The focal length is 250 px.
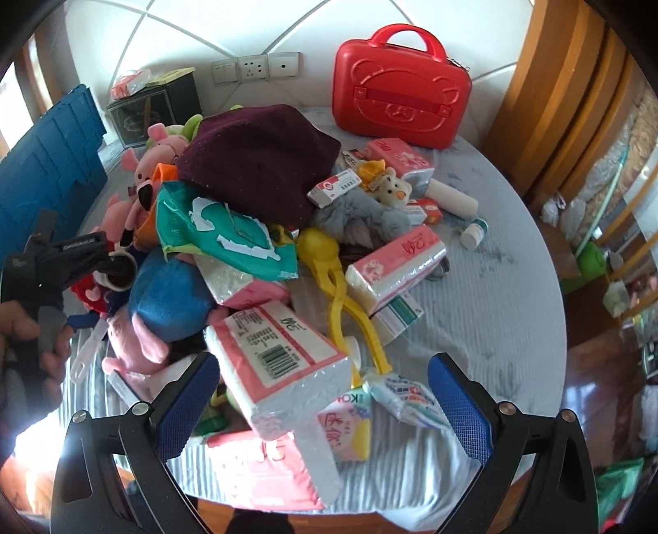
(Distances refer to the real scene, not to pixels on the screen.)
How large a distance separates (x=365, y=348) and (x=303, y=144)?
0.745 feet

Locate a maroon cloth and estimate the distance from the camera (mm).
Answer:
(263, 164), 220 mm

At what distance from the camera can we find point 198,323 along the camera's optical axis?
0.22m

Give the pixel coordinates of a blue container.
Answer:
(49, 160)

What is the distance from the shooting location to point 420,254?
236 millimetres

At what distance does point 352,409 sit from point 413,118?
0.53 meters

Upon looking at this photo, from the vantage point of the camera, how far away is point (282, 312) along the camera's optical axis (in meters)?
0.22

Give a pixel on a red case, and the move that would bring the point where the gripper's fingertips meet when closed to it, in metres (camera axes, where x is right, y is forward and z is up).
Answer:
(401, 88), offset (0.149, 0.254, 0.404)

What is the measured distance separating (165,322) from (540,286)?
54.4 cm

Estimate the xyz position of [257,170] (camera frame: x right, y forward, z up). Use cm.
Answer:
(-6.4, 21.6, 9.7)

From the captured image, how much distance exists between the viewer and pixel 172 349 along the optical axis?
0.23 meters

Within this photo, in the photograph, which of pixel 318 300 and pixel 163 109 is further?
pixel 163 109

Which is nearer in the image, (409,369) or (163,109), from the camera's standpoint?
(409,369)

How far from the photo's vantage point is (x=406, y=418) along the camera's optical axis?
0.20m

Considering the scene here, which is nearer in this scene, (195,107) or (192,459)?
(192,459)

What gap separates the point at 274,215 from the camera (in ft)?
0.75

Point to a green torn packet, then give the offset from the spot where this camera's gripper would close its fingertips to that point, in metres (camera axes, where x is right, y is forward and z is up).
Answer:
[222,230], offset (-0.083, 0.057, 0.071)

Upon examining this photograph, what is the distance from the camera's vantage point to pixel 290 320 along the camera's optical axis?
0.21 m

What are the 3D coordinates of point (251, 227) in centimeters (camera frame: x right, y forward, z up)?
(-6.5, 21.0, 4.1)

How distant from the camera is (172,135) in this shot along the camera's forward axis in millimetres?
290

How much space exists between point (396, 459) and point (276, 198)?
0.972 ft

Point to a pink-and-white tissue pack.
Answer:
(284,362)
